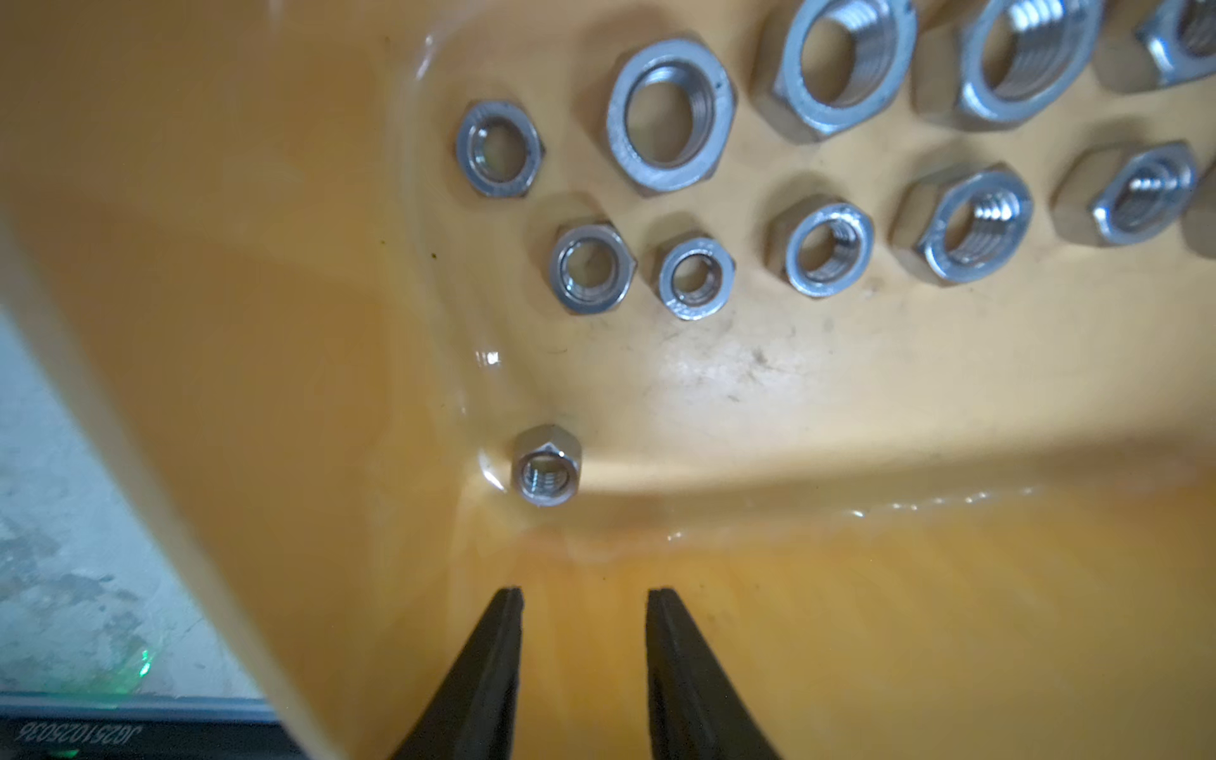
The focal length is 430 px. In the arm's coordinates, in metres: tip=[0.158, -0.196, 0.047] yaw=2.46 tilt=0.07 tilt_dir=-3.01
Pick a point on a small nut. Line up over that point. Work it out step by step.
Small nut: pixel (546, 468)
Where the gripper would land: (583, 482)
Error right in the picture ≈ -0.011 m
Error up in the picture ≈ 0.006 m
Picture right, in the arm's axes = (cos(yaw), sin(yaw)) = (cos(2.46), sin(2.46)) = (-0.777, 0.630)
Picture up, in the arm's axes = (-sin(yaw), cos(yaw)) = (-0.630, -0.777)
Move = error right × picture right + error up × picture up = -0.011 × (-0.777, 0.630) + 0.006 × (-0.630, -0.777) = (0.005, -0.012) m
New position = tip + move = (0.158, -0.196) + (0.005, -0.012) = (0.163, -0.208) m
Length of the move = √(0.005² + (-0.012)²) = 0.013 m
Lined up to begin with (within 0.02 m)? 0.013 < 0.02, so yes
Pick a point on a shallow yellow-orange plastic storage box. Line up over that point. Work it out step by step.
Shallow yellow-orange plastic storage box: pixel (905, 476)
Where the gripper would land: (583, 482)
Error right in the picture ≈ 0.106 m
Error up in the picture ≈ -0.003 m
Picture right, in the arm's axes = (cos(yaw), sin(yaw)) = (cos(2.46), sin(2.46)) = (-0.777, 0.630)
Picture up, in the arm's axes = (-sin(yaw), cos(yaw)) = (-0.630, -0.777)
Move = error right × picture right + error up × picture up = 0.106 × (-0.777, 0.630) + (-0.003) × (-0.630, -0.777) = (-0.080, 0.069) m
New position = tip + move = (0.158, -0.196) + (-0.080, 0.069) = (0.078, -0.127) m
Length of the move = √((-0.080)² + 0.069²) = 0.106 m
Lined up to begin with (within 0.02 m)? 0.106 ≥ 0.02, so no
